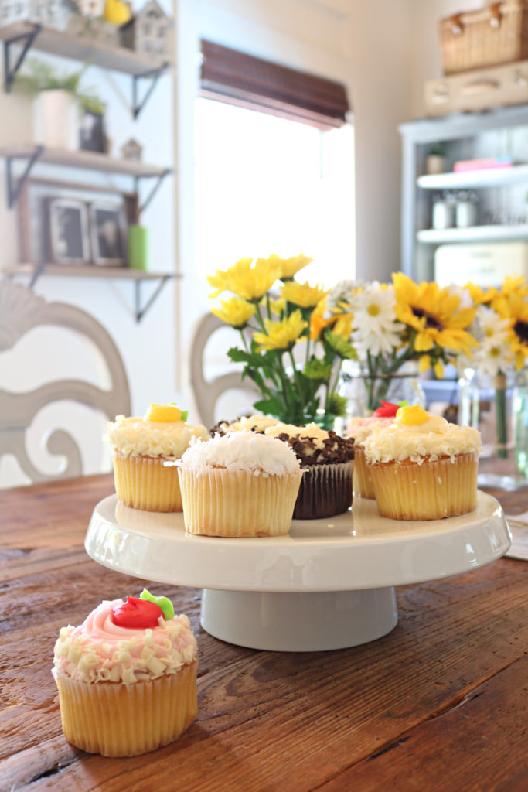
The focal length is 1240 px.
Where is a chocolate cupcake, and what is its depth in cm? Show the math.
Location: (320, 469)
Endpoints: (304, 426), (335, 515)
Apparent size = sqrt((335 - 304)^2 + (515 - 426)^2) = 94 px
Physical size ≈ 6.0 cm
Depth = focal length * physical size / apparent size = 1240 * 6.0 / 94 = 79.1 cm
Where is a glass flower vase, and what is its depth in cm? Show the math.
Location: (377, 389)
Endpoints: (339, 394), (420, 383)
Apparent size = sqrt((420 - 339)^2 + (394 - 383)^2) = 82 px
Physical size ≈ 7.3 cm
Depth = focal length * physical size / apparent size = 1240 * 7.3 / 82 = 110.4 cm
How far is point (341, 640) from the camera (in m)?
0.755
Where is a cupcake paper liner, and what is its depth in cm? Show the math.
Location: (127, 713)
Endpoints: (63, 721), (195, 704)
Apparent size = sqrt((195 - 63)^2 + (721 - 704)^2) = 133 px
Physical size ≈ 6.7 cm
Depth = focal length * physical size / apparent size = 1240 * 6.7 / 133 = 62.5 cm
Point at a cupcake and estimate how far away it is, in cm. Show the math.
Location: (127, 677)
Endpoints: (101, 752), (154, 597)
Apparent size = sqrt((154 - 101)^2 + (752 - 597)^2) = 164 px
Physical size ≈ 8.3 cm
Depth = focal length * physical size / apparent size = 1240 * 8.3 / 164 = 62.8 cm
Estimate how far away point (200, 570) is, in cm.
68.2
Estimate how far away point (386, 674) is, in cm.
71.6
